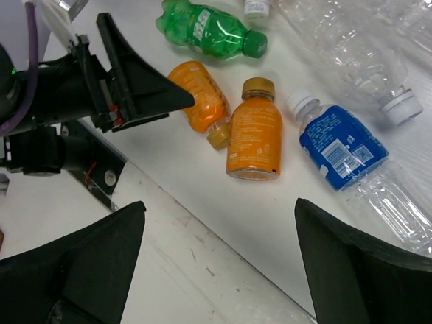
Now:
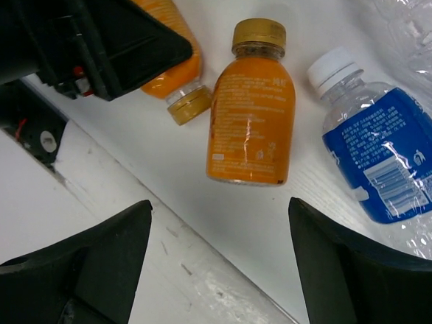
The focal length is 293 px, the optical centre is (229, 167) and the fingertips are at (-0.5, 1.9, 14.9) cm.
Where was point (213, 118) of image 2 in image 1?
[230, 134]
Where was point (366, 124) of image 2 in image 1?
[318, 124]
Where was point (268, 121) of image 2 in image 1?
[264, 131]
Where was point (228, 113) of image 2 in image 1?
[239, 128]
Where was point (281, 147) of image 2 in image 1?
[273, 148]
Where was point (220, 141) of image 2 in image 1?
[235, 146]
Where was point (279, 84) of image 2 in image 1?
[270, 111]
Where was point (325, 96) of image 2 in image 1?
[298, 117]
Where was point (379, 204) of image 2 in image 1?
[334, 173]
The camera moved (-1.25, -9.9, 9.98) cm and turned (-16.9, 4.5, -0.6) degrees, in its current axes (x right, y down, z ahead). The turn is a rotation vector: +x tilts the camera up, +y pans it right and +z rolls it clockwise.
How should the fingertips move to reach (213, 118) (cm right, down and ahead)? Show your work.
Same point in image 1: (230, 134)
Lens distortion: small
Corrected for the turn = (230, 134) rotated by (16.9, -4.5, 0.6) degrees = (207, 40)
Parallax in y = 40 − 118 = -78 px
Pixels from centre = 40 − 167 = -127 px
Depth = (focal length × move down − pixels from centre × move ahead) / parallax = (293 × (-9.9) − (-127) × 9.98) / (-78) = (-2900.7 − (-1267.46)) / (-78) = -1633.24 / (-78) = 20.9 cm
Right of the camera = (x − centre x) × depth / focal length = (213 − 229) × 20.9 / 293 = -1.1 cm
Down from the camera = (y − centre y) × depth / focal length = (118 − 167) × 20.9 / 293 = -3.5 cm
Offset = (right, down, depth) − fingertips = (-1.1, -3.5, 20.9) − (-0.5, 1.9, 14.9) = (-0.6, -5.4, 6.0) cm
Would closing now pinch that exact spot? no
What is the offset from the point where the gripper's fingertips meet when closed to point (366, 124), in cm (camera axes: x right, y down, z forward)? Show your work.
Same point in image 1: (318, 124)
Lens distortion: small
Corrected for the turn = (318, 124) rotated by (16.9, -4.5, 0.6) degrees = (301, 32)
Parallax in y = 32 − 124 = -92 px
Pixels from centre = 32 − 167 = -135 px
Depth = (focal length × move down − pixels from centre × move ahead) / parallax = (293 × (-9.9) − (-135) × 9.98) / (-92) = (-2900.7 − (-1347.3)) / (-92) = -1553.4 / (-92) = 16.9 cm
Right of the camera = (x − centre x) × depth / focal length = (366 − 229) × 16.9 / 293 = 7.9 cm
Down from the camera = (y − centre y) × depth / focal length = (124 − 167) × 16.9 / 293 = -2.5 cm
Offset = (right, down, depth) − fingertips = (7.9, -2.5, 16.9) − (-0.5, 1.9, 14.9) = (8.4, -4.4, 2.0) cm
Would closing now pinch that exact spot? no
